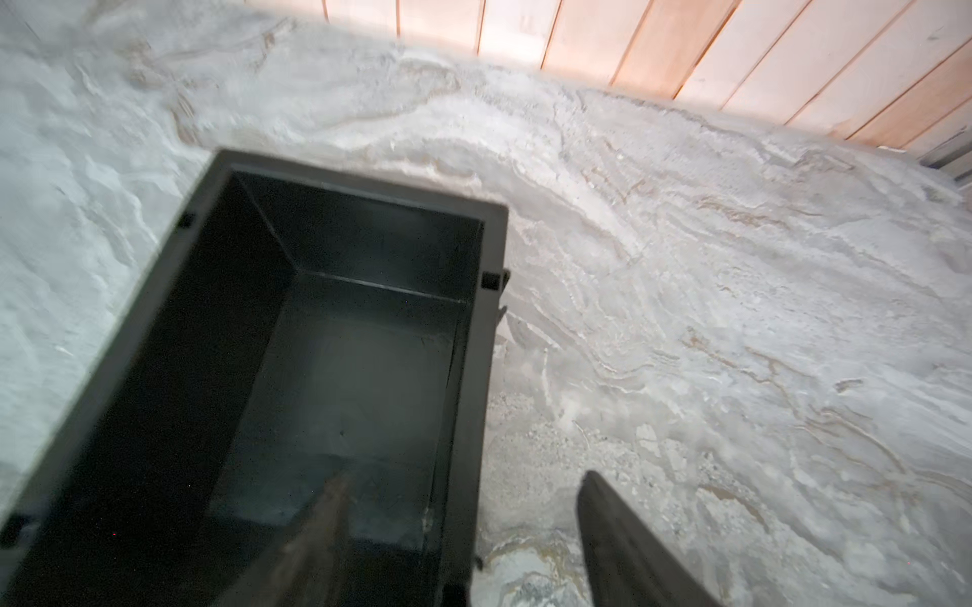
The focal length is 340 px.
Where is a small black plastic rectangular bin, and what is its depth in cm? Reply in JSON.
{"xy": [298, 355], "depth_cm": 18.3}
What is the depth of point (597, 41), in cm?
29.5
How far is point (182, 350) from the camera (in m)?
0.124
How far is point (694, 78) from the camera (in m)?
0.303
